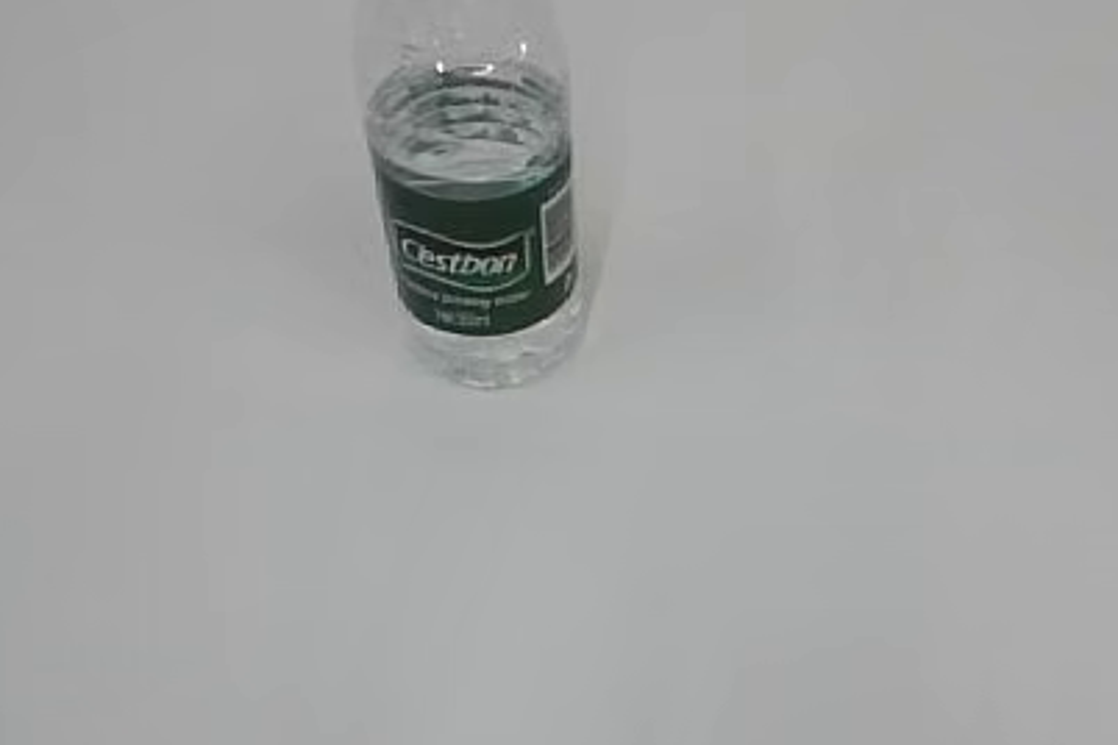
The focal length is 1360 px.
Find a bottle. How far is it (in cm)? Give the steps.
Position in the image: (474, 168)
Edge pixels: (374, 173), (570, 134)
Span in the image = sqrt((570 - 374)^2 + (173 - 134)^2) = 200 px
Actual span: about 5.8 cm
Distance = focal length * actual span / span in the image = 1360 * 5.8 / 200 = 39.4 cm
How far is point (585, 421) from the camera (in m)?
0.452
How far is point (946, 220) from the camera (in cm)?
52.2
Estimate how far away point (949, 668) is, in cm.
40.2
